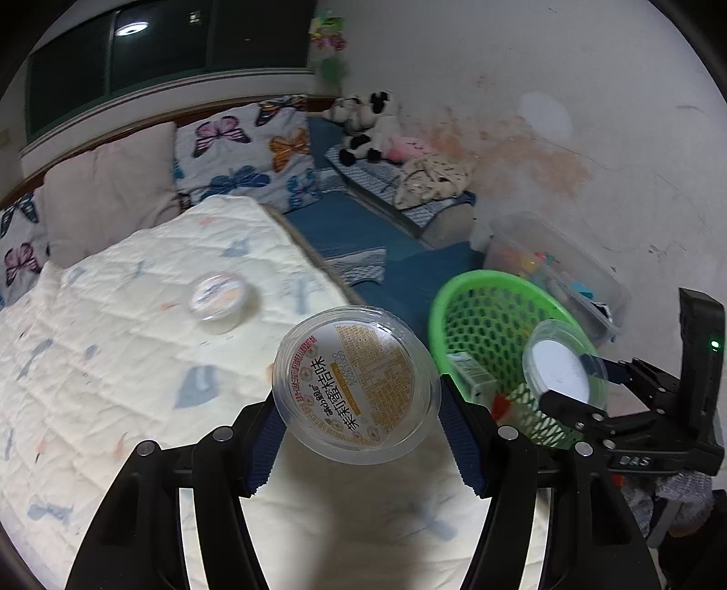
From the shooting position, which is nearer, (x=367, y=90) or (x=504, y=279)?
(x=504, y=279)

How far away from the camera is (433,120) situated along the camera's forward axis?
3.075 ft

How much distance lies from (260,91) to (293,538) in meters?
2.008

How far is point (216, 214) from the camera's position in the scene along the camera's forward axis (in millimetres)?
389

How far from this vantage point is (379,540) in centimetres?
13.9

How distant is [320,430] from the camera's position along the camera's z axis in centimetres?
10.1

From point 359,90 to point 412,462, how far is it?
1.606 meters

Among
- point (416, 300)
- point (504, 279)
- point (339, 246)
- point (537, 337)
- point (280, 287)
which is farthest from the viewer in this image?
point (339, 246)

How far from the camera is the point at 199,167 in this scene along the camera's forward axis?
764 mm

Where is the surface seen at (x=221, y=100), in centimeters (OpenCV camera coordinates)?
(-85.7, -126.0, 118.2)

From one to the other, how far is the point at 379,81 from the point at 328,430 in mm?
1490

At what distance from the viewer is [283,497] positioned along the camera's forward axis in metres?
0.153

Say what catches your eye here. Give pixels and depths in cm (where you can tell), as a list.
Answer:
- sealed cup (356,386): 10.9 cm
- bed (113,318)

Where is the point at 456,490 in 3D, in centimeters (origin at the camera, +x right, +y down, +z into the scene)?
(6.9, 13.4, 16.7)

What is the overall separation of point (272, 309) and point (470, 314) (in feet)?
0.899

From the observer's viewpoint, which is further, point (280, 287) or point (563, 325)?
point (280, 287)

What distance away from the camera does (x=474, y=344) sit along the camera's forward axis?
1.451ft

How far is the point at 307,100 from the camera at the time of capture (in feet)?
3.357
